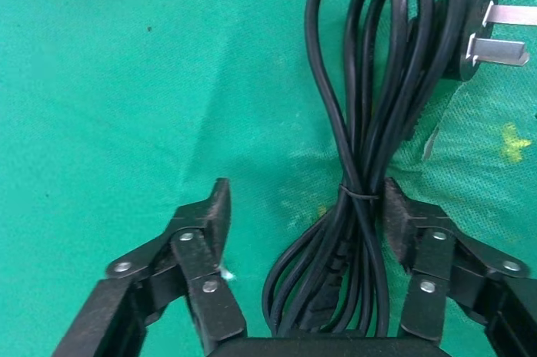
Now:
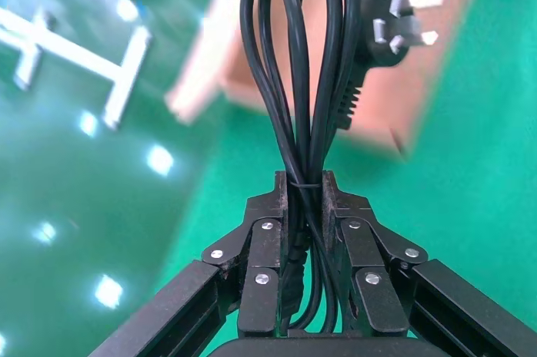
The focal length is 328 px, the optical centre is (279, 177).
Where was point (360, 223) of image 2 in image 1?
on the gripper
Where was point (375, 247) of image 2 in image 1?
on the gripper
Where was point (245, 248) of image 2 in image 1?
on the gripper
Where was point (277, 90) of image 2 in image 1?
moved
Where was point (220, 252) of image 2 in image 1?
on the gripper
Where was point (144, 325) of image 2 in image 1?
on the gripper
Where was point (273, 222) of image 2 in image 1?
on the gripper
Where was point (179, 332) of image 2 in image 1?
on the gripper
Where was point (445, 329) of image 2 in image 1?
on the gripper
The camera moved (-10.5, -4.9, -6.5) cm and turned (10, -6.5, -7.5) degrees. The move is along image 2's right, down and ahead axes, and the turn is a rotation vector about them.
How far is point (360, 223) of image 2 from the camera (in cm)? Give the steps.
Match in image 1: it moves with the camera, so can't triangulate
Depth: about 11.5 cm
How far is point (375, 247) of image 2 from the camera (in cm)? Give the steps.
Match in image 1: it moves with the camera, so can't triangulate
Depth: about 10.3 cm
